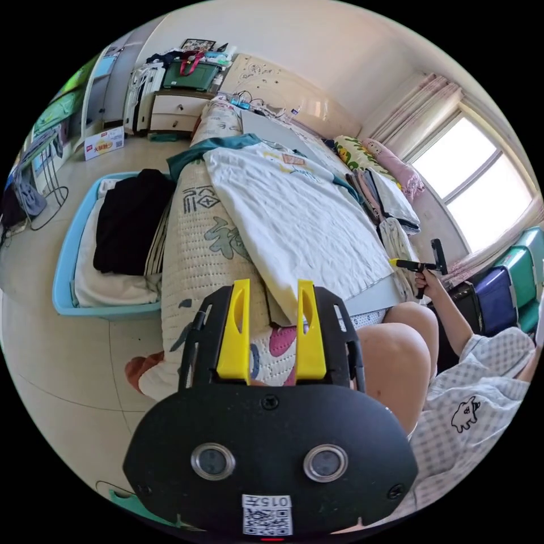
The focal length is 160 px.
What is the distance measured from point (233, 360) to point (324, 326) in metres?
0.05

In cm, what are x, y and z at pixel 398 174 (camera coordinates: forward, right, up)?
(102.4, 115.9, 95.8)

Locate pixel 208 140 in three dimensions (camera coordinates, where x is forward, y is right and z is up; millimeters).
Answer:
(299, -171, 353)

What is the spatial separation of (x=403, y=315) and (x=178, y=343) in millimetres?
409

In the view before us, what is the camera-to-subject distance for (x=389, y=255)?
20.54 inches

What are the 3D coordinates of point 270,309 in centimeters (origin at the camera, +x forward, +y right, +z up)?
(18.4, -0.5, -3.8)

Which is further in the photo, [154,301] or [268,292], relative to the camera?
[154,301]

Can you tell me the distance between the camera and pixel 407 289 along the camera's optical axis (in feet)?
1.50

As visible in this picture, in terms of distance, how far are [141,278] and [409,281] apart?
892 millimetres

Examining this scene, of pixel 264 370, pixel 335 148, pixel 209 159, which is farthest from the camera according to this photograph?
pixel 335 148

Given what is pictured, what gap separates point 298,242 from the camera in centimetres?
25.1

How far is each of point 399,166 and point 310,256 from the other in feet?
5.57

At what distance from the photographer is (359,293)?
0.28 meters

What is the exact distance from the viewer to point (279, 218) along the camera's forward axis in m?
0.26

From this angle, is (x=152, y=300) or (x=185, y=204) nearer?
(x=185, y=204)

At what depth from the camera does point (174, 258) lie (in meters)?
0.19

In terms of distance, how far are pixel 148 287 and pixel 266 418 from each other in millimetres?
445

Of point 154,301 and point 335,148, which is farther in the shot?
point 335,148

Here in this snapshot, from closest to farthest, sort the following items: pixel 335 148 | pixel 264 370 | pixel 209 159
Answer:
pixel 264 370, pixel 209 159, pixel 335 148

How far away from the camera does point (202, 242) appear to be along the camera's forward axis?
0.649 feet

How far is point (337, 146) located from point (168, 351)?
2.12m

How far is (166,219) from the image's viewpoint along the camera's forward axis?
0.40 metres

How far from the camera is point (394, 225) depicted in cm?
53.3
